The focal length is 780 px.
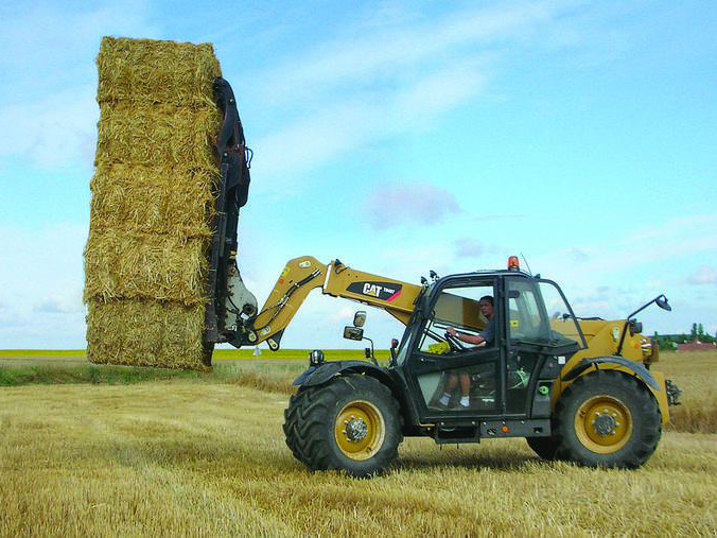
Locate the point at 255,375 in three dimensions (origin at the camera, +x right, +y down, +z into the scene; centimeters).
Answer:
(-361, 371, 2745)

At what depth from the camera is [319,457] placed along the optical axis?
762 centimetres

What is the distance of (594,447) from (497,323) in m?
1.73

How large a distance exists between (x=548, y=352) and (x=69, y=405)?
14.2 m

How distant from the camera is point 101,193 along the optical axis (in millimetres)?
8916

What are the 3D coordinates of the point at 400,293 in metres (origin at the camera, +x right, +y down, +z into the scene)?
(0.48, 0.28, 9.03)

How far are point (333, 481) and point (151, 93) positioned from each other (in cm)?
489

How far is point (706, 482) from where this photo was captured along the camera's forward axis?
7.22m

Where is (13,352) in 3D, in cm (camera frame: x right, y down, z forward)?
(-3063, 744, 7001)

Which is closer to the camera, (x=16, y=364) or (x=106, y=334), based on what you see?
(x=106, y=334)

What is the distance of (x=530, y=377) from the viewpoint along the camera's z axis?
27.6 feet

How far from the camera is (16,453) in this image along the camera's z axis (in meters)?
10.2

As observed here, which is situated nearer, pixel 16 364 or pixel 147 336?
pixel 147 336

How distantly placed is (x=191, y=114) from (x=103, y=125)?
1067 mm

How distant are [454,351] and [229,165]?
3319 millimetres

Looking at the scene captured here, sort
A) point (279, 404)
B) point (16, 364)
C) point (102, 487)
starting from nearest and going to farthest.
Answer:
point (102, 487) → point (279, 404) → point (16, 364)

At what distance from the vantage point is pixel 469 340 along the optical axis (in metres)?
8.32

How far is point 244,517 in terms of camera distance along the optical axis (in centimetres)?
582

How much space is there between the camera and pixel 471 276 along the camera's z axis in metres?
8.61

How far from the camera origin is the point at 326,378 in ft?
25.7

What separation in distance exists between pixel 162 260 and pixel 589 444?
5.07 m

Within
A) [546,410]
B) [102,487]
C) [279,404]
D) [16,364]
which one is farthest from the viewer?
[16,364]

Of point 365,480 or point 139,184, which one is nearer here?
point 365,480
